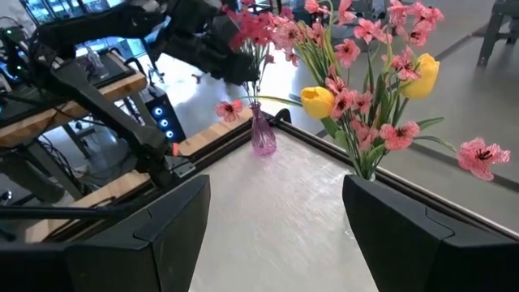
Sliding the yellow bud flower at 318,98 toward the blossom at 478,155? Push it right or left, as the camera sees it?

Right.

If the arm slides the blossom to the right in the image, does that move it toward or away from the yellow bud flower at 318,98?

Away from.

